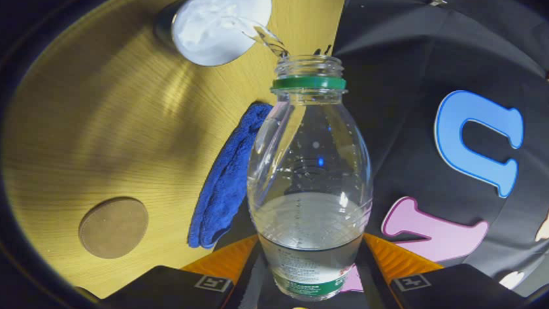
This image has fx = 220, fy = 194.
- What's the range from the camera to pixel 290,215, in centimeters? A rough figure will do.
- Roughly 9 cm.
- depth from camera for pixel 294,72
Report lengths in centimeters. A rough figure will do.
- It's about 9 cm away.
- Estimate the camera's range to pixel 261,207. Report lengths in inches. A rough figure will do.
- Roughly 4 in.
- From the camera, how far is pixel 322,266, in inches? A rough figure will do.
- Close to 4 in.
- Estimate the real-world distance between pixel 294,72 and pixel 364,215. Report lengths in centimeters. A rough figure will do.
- 8 cm
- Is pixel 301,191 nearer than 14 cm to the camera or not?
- Yes
